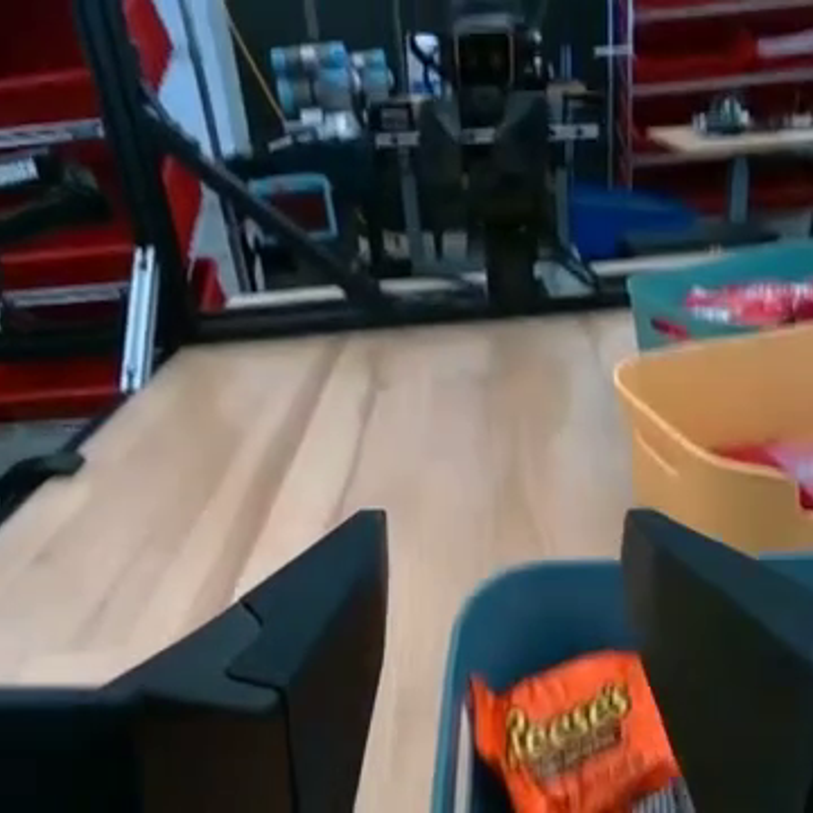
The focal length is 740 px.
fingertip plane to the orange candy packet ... 3.3 inches
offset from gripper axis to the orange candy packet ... Right 1.3 inches / down 4.8 inches
